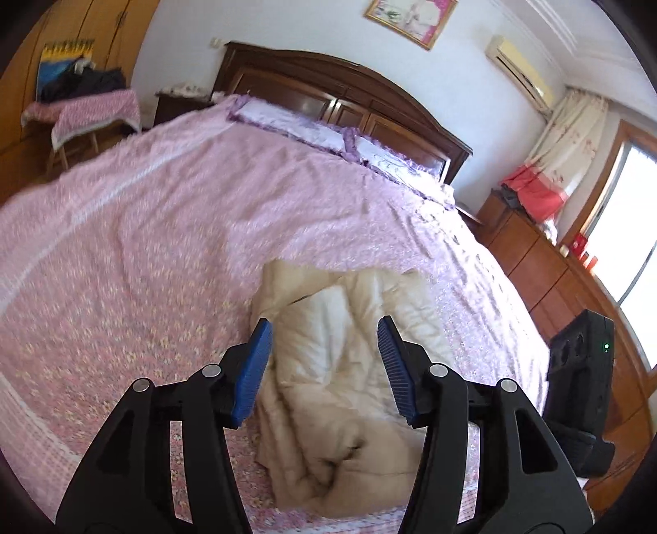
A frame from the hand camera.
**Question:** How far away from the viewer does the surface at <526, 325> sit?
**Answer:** 646 millimetres

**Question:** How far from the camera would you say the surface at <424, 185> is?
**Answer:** 1465 millimetres

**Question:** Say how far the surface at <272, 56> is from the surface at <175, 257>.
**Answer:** 1732 millimetres

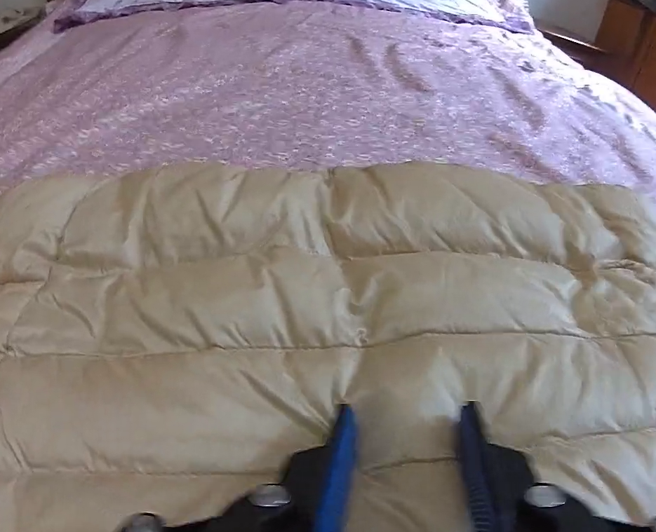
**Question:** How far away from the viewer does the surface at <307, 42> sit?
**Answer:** 647 millimetres

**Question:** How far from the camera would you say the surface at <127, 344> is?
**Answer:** 137 millimetres

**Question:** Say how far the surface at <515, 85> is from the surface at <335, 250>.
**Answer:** 565 millimetres

